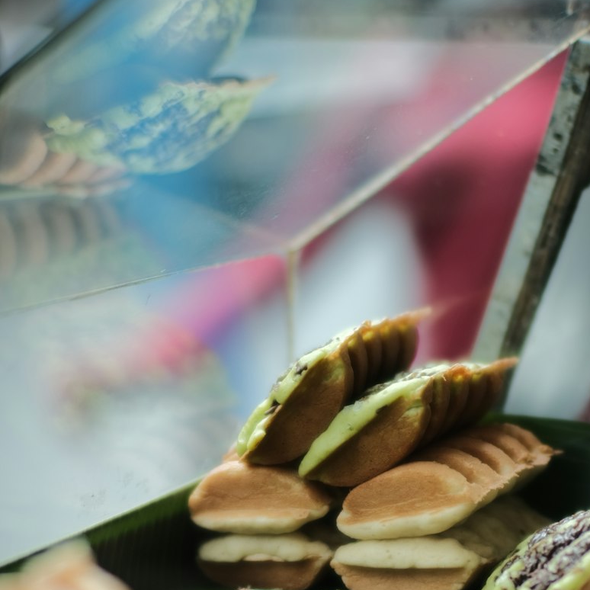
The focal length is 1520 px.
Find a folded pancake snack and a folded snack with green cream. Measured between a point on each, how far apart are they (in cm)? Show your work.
Folded pancake snack: at (444, 484), depth ≈ 54.0 cm
Folded snack with green cream: at (402, 420), depth ≈ 54.9 cm
Gap across the image ≈ 2.7 cm
Depth gap = 54.9 - 54.0 = 0.9 cm
Total distance = √(gap across the image² + depth gap²) = √(2.7² + 0.9²) = 2.8 cm
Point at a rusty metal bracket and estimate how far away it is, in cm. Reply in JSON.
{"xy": [563, 168], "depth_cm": 63.1}
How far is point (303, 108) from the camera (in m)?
0.542
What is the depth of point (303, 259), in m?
0.671
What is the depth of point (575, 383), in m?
0.644
